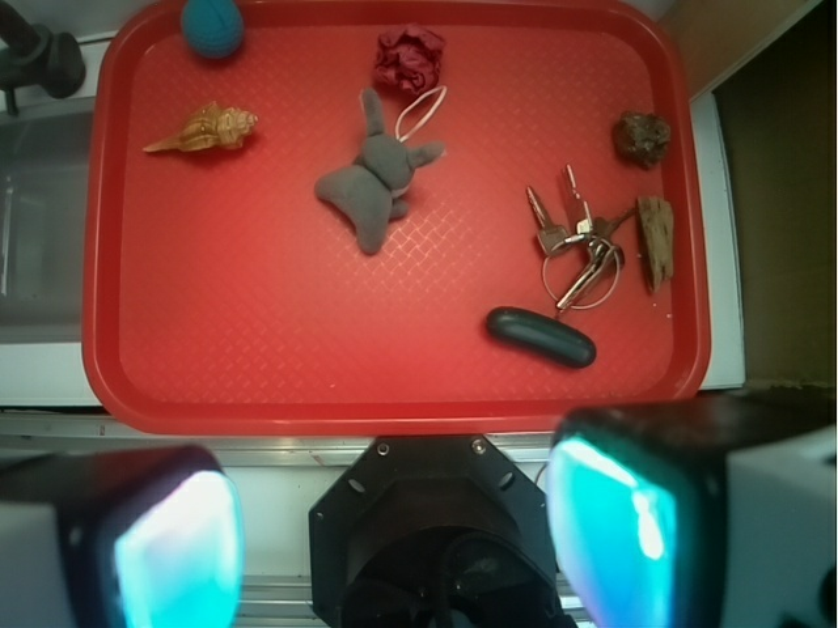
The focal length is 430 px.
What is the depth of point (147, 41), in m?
0.290
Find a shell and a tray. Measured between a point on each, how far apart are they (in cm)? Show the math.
Shell: at (206, 130), depth ~ 27.2 cm
Tray: at (262, 355), depth ~ 28.4 cm
Difference in the image plane ~ 15.0 cm
Depth difference = 28.4 - 27.2 = 1.2 cm
Straight-line distance = sqrt(difference in the image plane**2 + depth difference**2) = sqrt(15.0**2 + 1.2**2) = 15.0 cm
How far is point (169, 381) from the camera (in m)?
0.282
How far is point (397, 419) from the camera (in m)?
0.269
